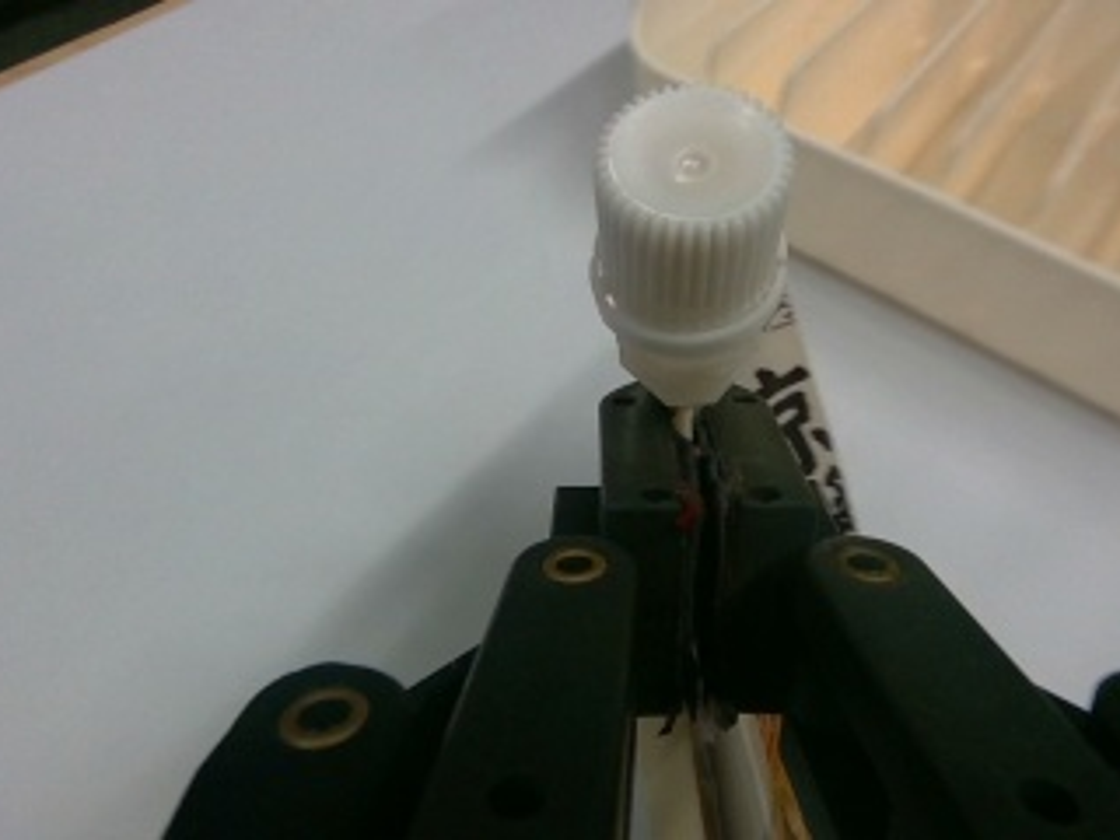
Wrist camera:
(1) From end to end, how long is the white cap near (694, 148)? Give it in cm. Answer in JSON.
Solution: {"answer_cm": 3.8}
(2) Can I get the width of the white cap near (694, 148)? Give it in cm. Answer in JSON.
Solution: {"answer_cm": 2.0}
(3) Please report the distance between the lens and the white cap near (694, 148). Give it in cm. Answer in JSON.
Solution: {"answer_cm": 8.1}
